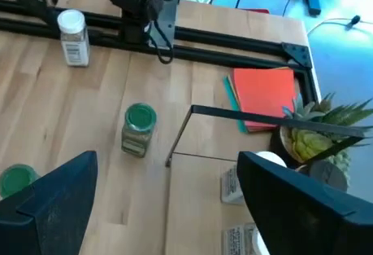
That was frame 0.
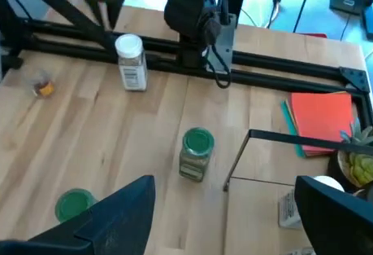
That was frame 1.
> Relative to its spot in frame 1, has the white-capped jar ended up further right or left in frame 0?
left
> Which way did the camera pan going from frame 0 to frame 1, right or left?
left
